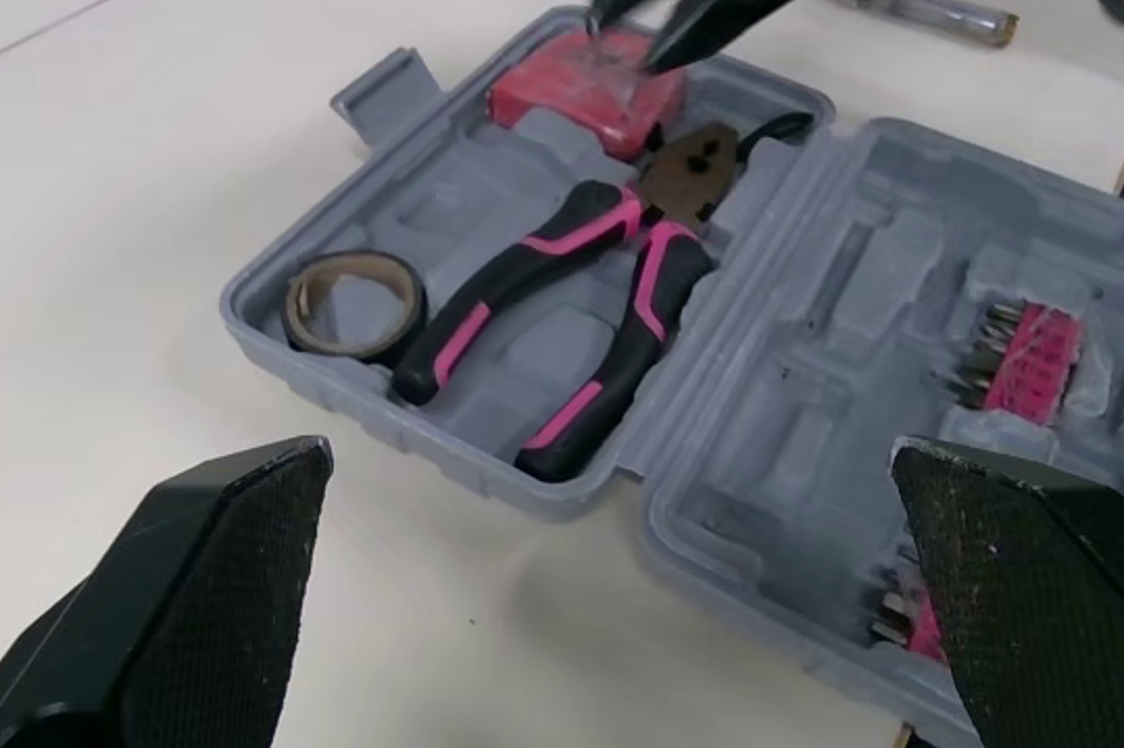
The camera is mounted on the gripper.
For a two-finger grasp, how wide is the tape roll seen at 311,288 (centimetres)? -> Approximately 4.1 cm.
